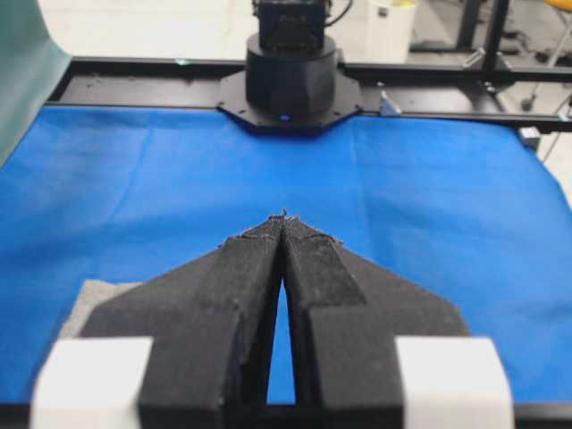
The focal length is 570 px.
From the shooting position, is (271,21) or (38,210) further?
(271,21)

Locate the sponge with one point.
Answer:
[88, 299]

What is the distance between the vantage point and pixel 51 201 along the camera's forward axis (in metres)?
0.621

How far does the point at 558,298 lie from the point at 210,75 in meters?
0.871

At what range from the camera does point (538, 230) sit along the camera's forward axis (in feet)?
1.944

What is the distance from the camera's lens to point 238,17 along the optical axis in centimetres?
284.5

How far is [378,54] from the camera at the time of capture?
9.052 feet

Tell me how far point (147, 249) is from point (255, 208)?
0.473 m

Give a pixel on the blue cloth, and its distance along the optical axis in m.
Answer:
[428,206], 0.627 m

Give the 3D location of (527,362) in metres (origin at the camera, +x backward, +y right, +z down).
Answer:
(-0.089, 0.040, 0.024)

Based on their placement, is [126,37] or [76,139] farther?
[126,37]

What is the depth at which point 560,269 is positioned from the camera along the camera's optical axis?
0.535 metres

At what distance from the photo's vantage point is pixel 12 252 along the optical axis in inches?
21.68

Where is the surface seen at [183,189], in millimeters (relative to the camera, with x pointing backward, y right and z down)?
(-647, -105, -24)

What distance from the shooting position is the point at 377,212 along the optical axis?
61.6 centimetres

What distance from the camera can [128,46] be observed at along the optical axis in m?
2.471

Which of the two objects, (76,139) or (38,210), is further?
(76,139)

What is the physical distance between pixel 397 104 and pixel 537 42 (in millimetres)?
2596

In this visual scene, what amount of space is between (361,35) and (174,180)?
247.1 centimetres
